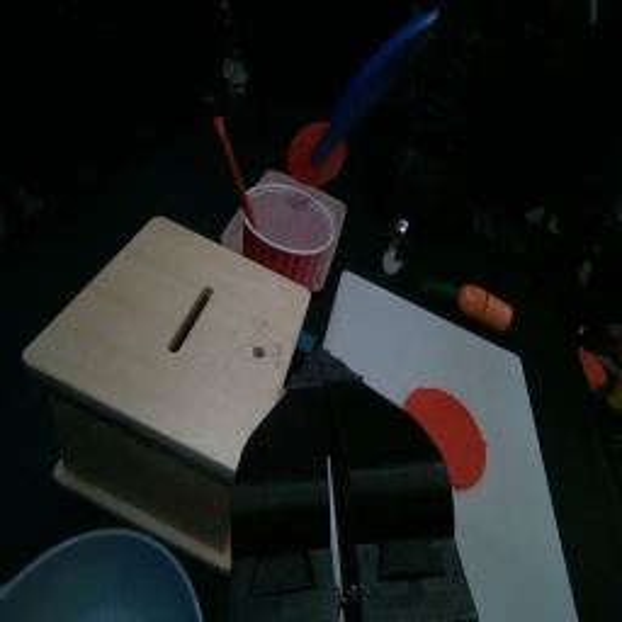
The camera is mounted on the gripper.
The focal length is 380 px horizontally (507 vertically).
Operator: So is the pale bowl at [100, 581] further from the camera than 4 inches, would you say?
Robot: Yes
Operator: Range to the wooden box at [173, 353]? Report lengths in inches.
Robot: 9.9 inches
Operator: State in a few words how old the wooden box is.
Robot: Can't tell from the photo.
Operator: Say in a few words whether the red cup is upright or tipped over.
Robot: It is upright.
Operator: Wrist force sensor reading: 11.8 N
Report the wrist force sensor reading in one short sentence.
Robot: The wrist force sensor reads 11.8 N.
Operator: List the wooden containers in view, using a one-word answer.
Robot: Box
